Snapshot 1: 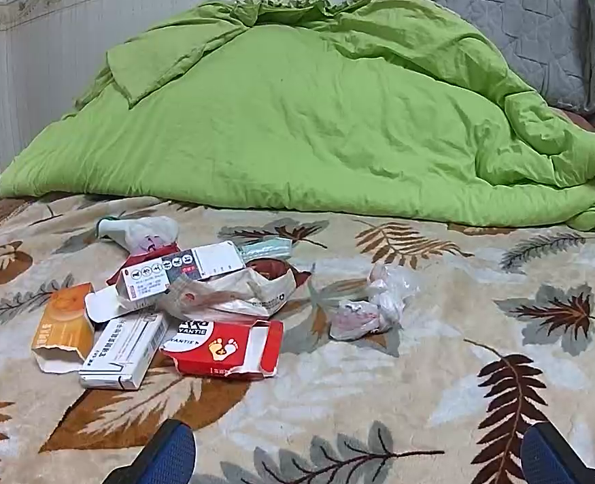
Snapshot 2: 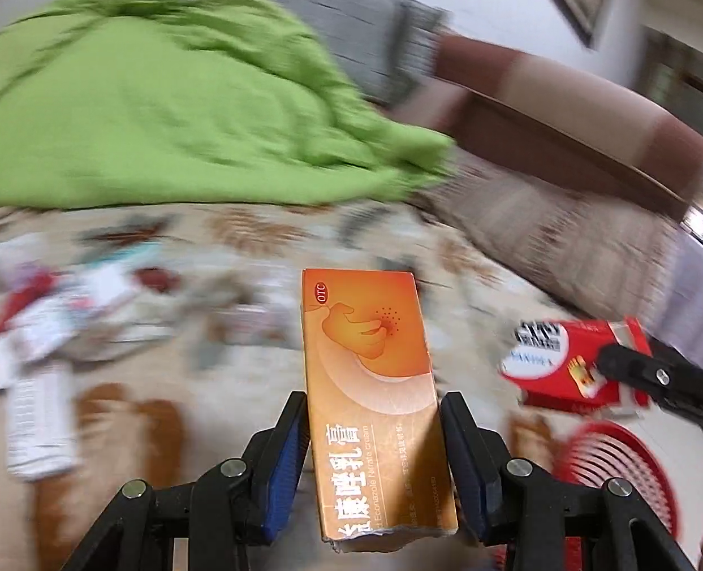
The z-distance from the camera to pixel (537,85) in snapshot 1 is eighty-one centimetres.
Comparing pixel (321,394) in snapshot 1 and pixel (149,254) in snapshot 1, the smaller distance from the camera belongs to pixel (321,394) in snapshot 1.
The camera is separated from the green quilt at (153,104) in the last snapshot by forty-seven centimetres.
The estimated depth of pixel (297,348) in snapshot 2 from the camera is thirty-one centimetres.
